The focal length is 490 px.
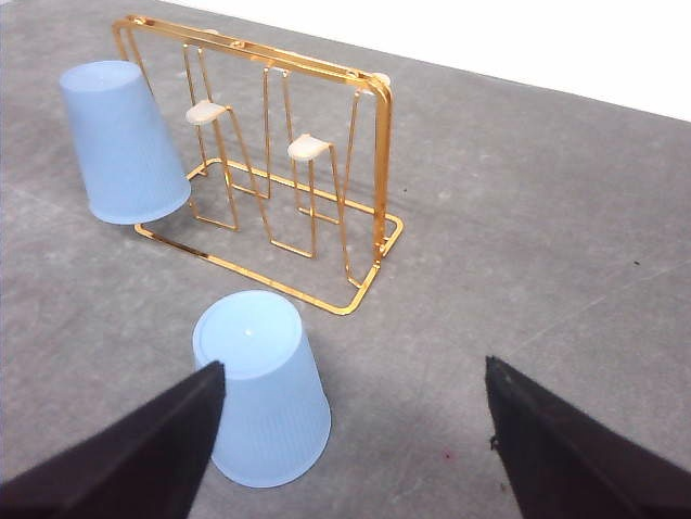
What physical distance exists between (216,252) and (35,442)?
0.195 m

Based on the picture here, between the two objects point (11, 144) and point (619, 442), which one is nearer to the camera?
point (619, 442)

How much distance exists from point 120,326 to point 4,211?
0.205 m

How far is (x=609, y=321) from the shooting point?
0.394 metres

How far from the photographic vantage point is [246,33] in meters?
0.770

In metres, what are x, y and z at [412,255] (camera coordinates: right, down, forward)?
(0.061, -0.003, 0.444)

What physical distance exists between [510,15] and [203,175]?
433 mm

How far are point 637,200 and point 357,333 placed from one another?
332mm

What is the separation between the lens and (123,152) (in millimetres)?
370

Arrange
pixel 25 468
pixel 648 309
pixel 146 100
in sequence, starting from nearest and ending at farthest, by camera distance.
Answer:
pixel 25 468 → pixel 146 100 → pixel 648 309

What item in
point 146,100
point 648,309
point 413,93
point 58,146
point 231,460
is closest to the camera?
point 231,460

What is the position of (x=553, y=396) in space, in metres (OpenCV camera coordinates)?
(0.044, 0.029, 0.104)

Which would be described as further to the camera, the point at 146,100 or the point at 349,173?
the point at 349,173

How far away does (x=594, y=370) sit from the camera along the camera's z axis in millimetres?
364

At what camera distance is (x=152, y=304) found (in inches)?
16.00

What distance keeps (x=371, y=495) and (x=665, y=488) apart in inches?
10.35

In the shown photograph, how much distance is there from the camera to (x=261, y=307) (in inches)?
10.61

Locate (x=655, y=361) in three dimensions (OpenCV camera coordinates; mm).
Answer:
(236, 77, 370)

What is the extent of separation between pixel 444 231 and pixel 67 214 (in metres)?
0.363

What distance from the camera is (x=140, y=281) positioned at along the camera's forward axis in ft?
1.388

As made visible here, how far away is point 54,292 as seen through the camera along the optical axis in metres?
0.414

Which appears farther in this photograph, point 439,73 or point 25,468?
point 439,73

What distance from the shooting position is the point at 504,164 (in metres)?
0.540
